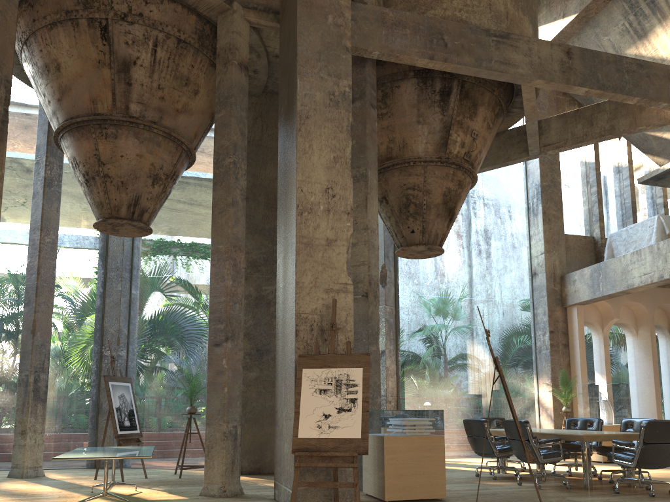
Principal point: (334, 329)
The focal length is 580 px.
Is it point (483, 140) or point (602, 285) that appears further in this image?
point (602, 285)

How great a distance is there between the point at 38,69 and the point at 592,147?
38.8 feet

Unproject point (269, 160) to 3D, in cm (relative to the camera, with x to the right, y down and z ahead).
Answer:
(-110, -285, 974)

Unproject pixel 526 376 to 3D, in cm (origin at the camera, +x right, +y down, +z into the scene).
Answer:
(1726, 435, 5184)

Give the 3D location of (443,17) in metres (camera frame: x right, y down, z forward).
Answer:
(1.52, -4.37, 8.09)

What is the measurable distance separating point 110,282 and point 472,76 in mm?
7251

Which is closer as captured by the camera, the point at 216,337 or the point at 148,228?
the point at 216,337

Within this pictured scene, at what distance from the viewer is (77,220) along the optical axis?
4602cm

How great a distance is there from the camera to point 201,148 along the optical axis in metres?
46.4

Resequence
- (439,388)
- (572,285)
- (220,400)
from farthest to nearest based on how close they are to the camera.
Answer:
1. (439,388)
2. (572,285)
3. (220,400)

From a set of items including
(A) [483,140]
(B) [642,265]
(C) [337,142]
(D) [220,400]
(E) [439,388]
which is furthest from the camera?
(E) [439,388]

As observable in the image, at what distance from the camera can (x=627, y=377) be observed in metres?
52.1

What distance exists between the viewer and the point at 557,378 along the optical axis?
1265cm

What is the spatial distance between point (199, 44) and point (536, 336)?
9.30m

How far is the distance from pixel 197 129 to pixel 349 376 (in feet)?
16.9

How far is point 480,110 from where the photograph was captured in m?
9.02

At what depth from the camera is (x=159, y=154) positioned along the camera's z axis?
26.6 ft

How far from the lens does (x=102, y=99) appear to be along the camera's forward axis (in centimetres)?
762

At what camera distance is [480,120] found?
9.10 metres

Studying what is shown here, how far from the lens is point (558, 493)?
7.03 meters

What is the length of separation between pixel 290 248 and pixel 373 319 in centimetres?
190

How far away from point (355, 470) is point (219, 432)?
8.01 ft
